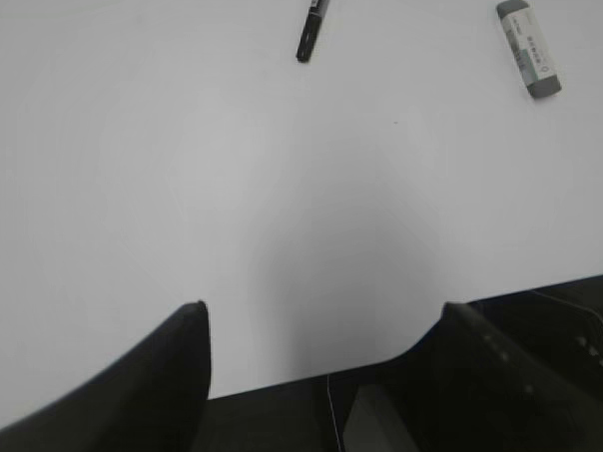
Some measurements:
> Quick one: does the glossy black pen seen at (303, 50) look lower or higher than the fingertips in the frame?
Higher.
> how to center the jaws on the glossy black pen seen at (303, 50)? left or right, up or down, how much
1 cm to the left, then 6 cm up.
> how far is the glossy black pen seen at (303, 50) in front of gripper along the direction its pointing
Approx. 21 cm.
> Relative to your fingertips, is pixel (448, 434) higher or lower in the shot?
Lower.
